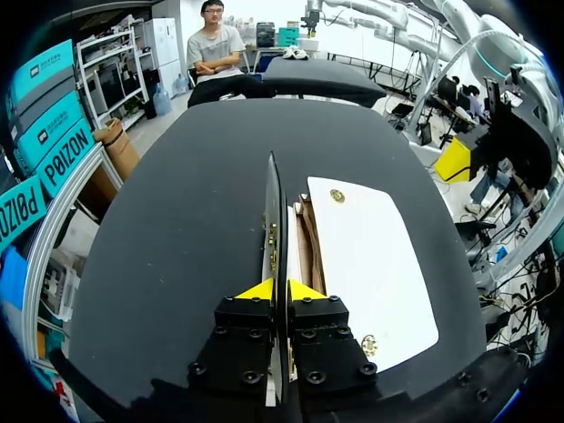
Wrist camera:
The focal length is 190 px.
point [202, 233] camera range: 25.9 centimetres
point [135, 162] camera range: 79.4 centimetres
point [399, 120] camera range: 162.4 centimetres
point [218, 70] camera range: 119.4 centimetres
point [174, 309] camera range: 18.7 centimetres
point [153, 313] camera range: 17.9 centimetres
